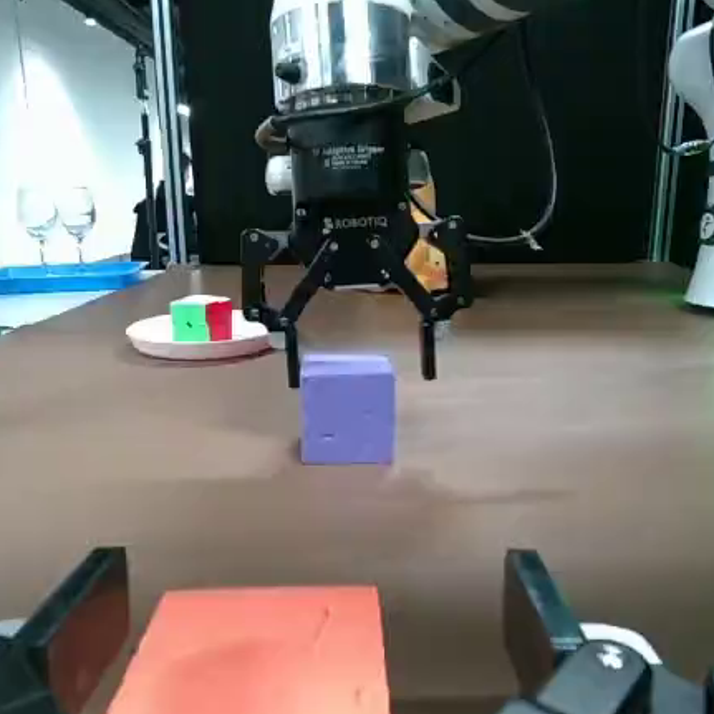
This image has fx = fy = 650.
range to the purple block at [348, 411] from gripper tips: 10.0 in
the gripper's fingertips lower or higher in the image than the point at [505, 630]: higher
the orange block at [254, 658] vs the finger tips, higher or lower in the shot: lower
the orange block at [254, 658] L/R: left
